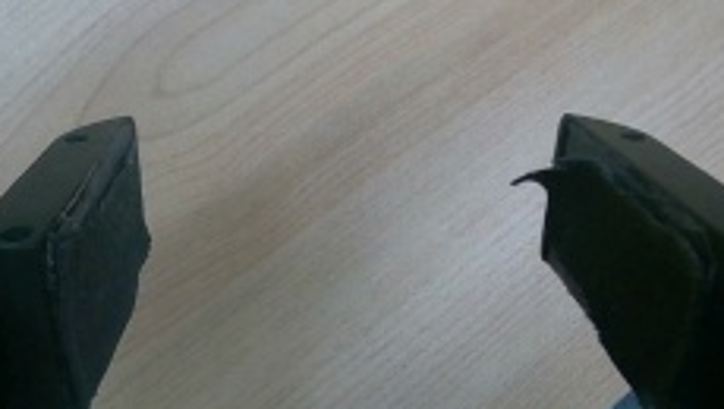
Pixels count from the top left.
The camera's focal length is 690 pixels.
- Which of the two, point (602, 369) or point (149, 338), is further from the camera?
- Point (602, 369) is the more distant one.
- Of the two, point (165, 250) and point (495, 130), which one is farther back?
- Probably point (495, 130).
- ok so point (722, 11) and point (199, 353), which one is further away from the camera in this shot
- Point (722, 11) is more distant.
